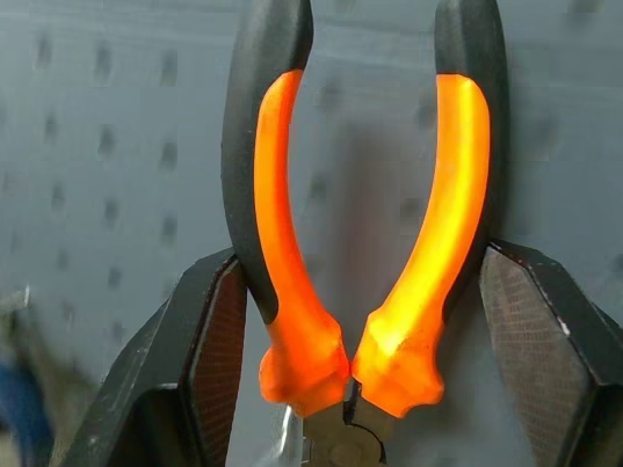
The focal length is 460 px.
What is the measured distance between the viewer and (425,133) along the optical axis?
105 mm

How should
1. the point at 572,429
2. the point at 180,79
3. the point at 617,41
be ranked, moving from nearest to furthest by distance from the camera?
the point at 572,429 < the point at 617,41 < the point at 180,79

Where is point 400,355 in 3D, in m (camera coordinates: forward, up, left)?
(0.091, -0.024, -0.018)

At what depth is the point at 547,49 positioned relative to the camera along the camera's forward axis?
0.091 m

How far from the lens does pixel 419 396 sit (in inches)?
3.72

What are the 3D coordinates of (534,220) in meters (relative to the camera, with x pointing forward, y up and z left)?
(0.101, 0.003, -0.050)

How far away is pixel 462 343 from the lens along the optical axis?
11.1cm

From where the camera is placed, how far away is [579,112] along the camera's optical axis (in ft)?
0.302

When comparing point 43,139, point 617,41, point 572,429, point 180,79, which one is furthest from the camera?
point 43,139

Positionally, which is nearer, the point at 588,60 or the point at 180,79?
the point at 588,60

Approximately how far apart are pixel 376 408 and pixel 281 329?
27 mm

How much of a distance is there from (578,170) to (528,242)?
1.9 centimetres

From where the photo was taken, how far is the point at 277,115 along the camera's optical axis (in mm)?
80

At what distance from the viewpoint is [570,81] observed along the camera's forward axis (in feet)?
0.299

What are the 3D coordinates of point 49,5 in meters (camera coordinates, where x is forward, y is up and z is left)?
(0.139, 0.071, 0.081)

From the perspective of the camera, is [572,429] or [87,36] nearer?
[572,429]

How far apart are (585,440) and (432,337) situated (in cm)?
3.2

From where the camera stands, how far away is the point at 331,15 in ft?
0.351

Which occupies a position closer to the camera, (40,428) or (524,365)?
(524,365)

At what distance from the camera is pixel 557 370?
0.068 meters

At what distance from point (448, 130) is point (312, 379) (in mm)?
56

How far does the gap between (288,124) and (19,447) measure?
15.7 cm
